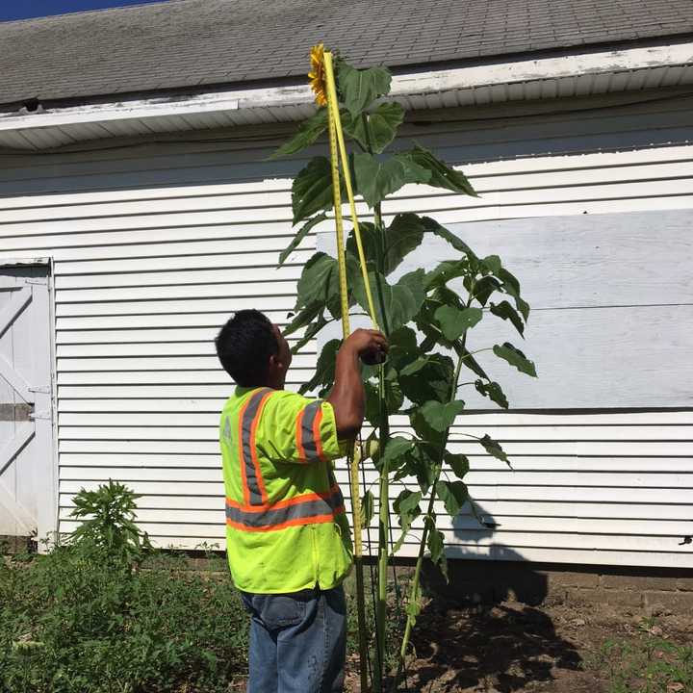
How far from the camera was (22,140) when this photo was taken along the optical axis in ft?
20.3

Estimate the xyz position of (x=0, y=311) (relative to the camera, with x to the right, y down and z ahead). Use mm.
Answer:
(-2805, -285, 6488)

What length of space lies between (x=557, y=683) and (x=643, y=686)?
42 cm

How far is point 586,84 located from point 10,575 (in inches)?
194

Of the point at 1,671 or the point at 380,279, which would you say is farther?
the point at 1,671

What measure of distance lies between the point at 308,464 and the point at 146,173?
4160 millimetres

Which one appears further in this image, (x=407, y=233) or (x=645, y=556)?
(x=645, y=556)

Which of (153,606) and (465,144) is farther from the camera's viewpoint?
(465,144)

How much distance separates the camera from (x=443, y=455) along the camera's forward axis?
3.37 m

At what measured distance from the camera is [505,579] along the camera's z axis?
18.1ft

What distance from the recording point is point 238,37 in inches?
290

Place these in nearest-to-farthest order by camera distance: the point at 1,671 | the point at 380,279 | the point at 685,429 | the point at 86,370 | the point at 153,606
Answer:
the point at 380,279 < the point at 1,671 < the point at 153,606 < the point at 685,429 < the point at 86,370

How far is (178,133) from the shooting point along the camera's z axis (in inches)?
239

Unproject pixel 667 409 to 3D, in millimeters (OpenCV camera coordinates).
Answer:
(2110, 414, 5262)

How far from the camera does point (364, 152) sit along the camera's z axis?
3045 mm

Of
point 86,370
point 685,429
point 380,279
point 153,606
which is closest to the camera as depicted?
point 380,279

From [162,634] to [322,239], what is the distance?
9.43 feet

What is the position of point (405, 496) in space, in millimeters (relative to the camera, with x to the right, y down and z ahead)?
(264, 669, 3576)

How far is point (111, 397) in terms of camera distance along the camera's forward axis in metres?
6.25

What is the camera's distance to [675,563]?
526 cm

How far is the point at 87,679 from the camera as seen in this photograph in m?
3.73

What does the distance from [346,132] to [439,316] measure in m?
0.80

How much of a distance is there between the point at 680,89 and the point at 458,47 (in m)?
1.48
